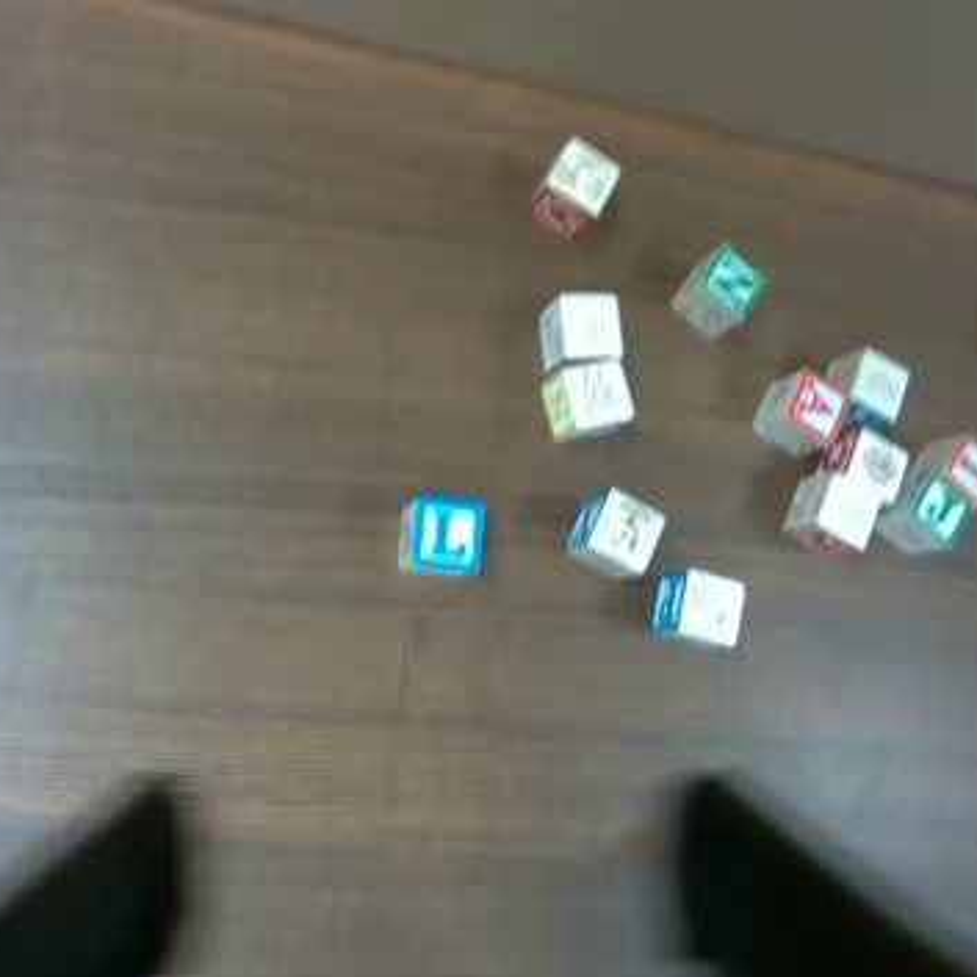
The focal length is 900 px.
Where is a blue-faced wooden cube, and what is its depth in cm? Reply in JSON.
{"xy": [446, 521], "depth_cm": 38.9}
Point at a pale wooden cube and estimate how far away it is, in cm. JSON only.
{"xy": [582, 319], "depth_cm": 42.2}
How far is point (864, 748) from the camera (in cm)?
45.5
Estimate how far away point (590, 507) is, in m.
0.423
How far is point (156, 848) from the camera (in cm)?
8.5
